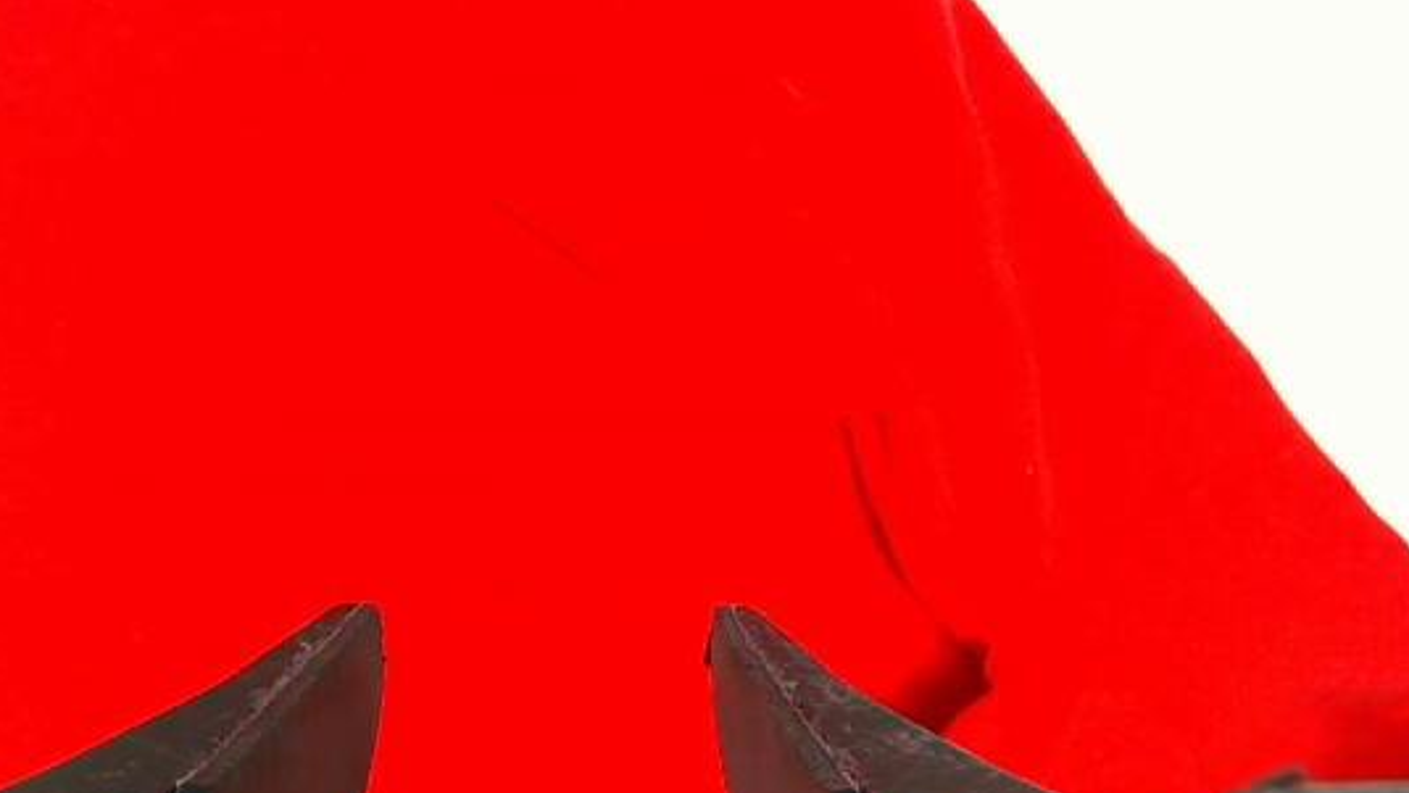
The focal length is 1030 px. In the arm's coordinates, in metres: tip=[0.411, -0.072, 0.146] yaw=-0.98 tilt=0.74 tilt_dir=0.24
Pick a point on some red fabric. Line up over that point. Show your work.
Red fabric: at (246, 246)
Where the gripper would land: (414, 475)
Gap right in the picture ≈ -0.039 m
Gap up in the picture ≈ 0.059 m
Picture right, in the arm's axes = (cos(yaw), sin(yaw)) = (cos(-0.98), sin(-0.98)) = (0.557, -0.830)
Picture up, in the arm's axes = (-sin(yaw), cos(yaw)) = (0.830, 0.557)
Move = gap right × picture right + gap up × picture up = -0.039 × (0.557, -0.830) + 0.059 × (0.830, 0.557) = (0.027, 0.065) m
Goal = tip + move = (0.411, -0.072) + (0.027, 0.065) = (0.438, -0.007) m
Length of the move = √(0.027² + 0.065²) = 0.070 m
Lined up to begin with (within 0.02 m)? 0.070 ≥ 0.02, so no
